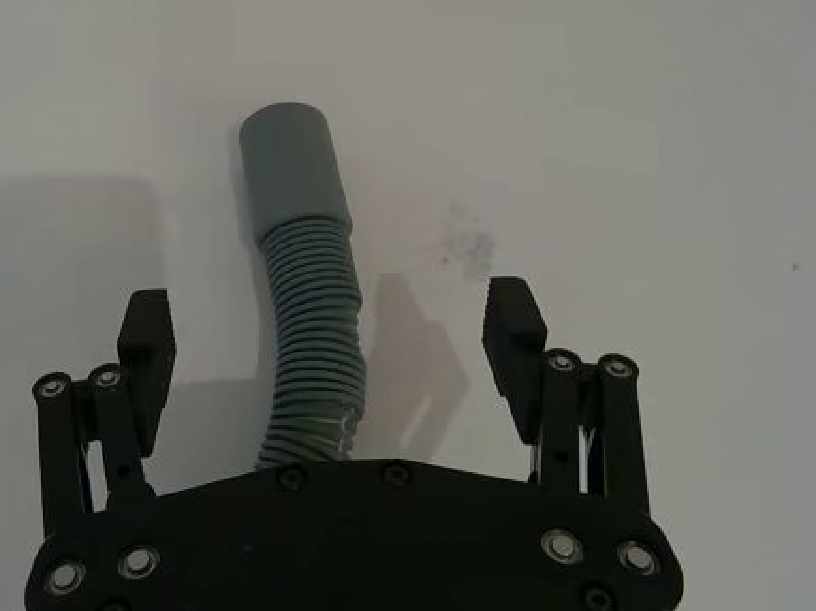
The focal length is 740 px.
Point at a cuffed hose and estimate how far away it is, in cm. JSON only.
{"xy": [318, 326], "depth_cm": 17.9}
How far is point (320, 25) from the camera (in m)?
0.249
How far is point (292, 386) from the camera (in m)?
0.175
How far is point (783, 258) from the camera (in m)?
0.237
